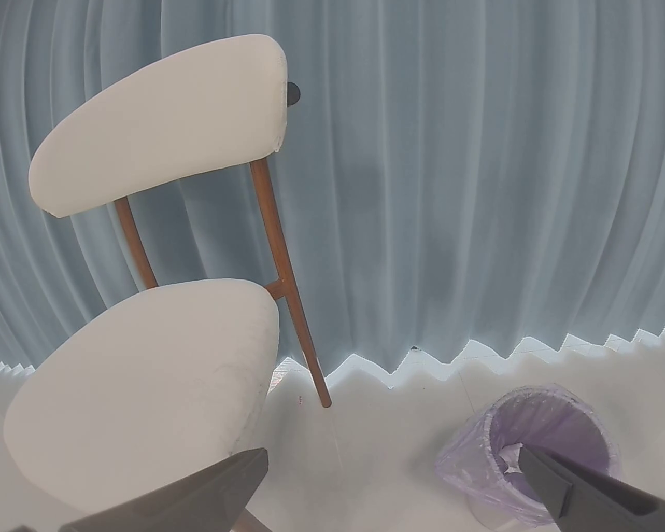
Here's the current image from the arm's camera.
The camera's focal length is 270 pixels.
**distance camera the spot at pixel (429, 491)
Use mm.**
From the lens, the spot at pixel (429, 491) is about 410 mm away.

**Is the spot at pixel (504, 440) at a shallower depth than the spot at pixel (452, 427)? Reply YES or NO.**
YES.

**Compute the depth of the spot at pixel (259, 303) in camera coordinates. Use mm.**
In this image, the depth of the spot at pixel (259, 303) is roughly 358 mm.

**The spot at pixel (626, 304): more than 380 mm from the lens or not? Reply YES or NO.**
YES.

**distance camera the spot at pixel (390, 100)
Use mm.**
The range from the camera to the spot at pixel (390, 100) is 456 mm.

**From this vantage point, how far off is the spot at pixel (473, 189)? Use mm.**
The distance between the camera and the spot at pixel (473, 189) comes out to 493 mm.

